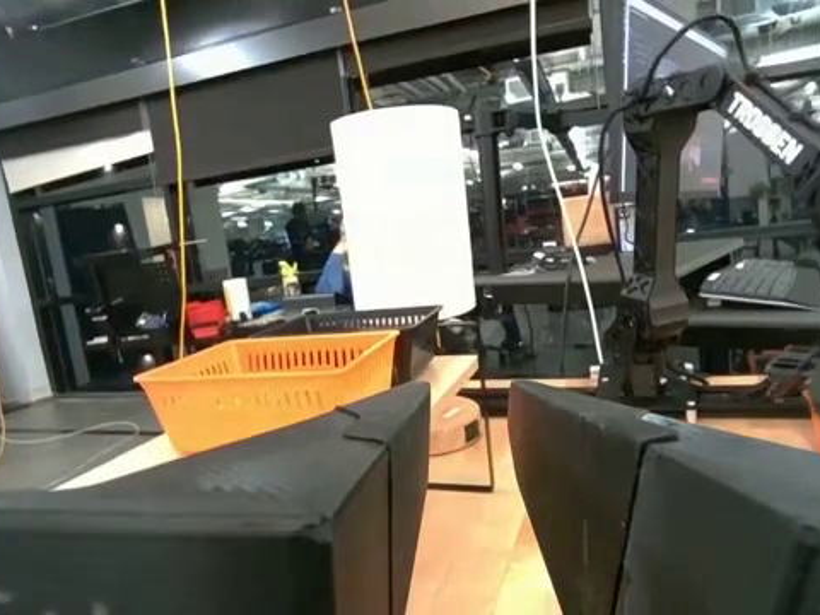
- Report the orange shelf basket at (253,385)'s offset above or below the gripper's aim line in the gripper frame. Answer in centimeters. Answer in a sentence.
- The up/down offset of the orange shelf basket at (253,385) from the tool axis, in the gripper's own frame, is 11.6 cm down.
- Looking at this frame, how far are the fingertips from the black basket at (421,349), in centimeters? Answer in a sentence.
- The gap from the gripper tips to the black basket at (421,349) is around 38.5 cm.
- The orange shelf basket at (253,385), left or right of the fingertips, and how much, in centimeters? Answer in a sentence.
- The lateral shift required before the jaws line up with the orange shelf basket at (253,385) is 12.2 cm to the left.
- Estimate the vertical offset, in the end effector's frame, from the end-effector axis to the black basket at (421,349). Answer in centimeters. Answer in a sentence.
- For the arm to point straight at the black basket at (421,349), its up/down shift in gripper coordinates is 14.4 cm down.
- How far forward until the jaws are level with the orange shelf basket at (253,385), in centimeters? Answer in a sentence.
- The forward distance from the fingertips along the gripper's pointing direction to the orange shelf basket at (253,385) is 23.4 cm.
